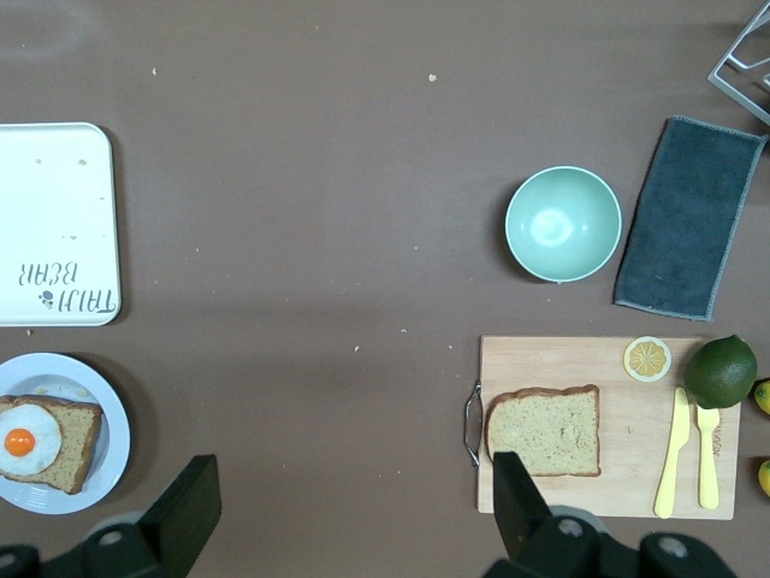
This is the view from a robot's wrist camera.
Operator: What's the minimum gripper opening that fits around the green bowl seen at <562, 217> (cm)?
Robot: 13.1
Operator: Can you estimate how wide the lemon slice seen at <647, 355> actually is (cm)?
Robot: 5.9
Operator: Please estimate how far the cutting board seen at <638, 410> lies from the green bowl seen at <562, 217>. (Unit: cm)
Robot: 26.6
